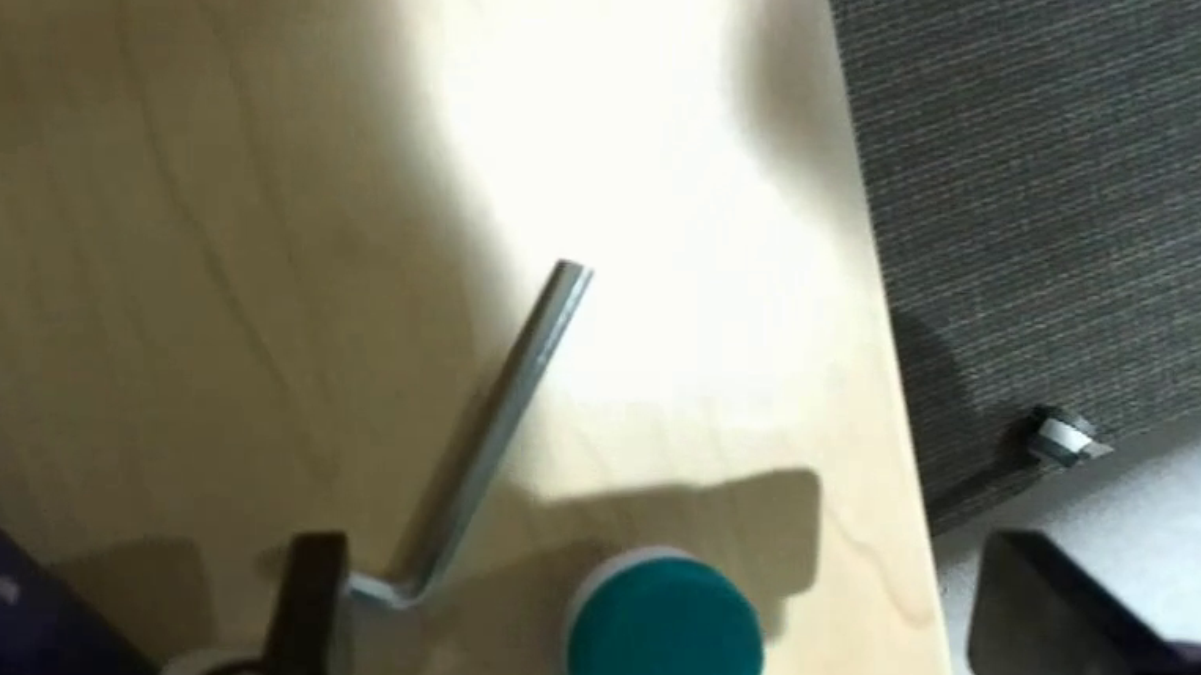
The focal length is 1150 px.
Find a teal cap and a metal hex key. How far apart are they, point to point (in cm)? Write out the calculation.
Teal cap: at (666, 650), depth ~ 17.9 cm
Metal hex key: at (477, 461), depth ~ 17.8 cm
Offset in the image plane ~ 4.1 cm
Depth offset = 17.9 - 17.8 = 0.1 cm
Distance = sqrt(offset in the image plane**2 + depth offset**2) = sqrt(4.1**2 + 0.1**2) = 4.1 cm
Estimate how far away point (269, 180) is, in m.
0.161
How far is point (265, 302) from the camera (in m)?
0.165
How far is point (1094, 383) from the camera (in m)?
1.135
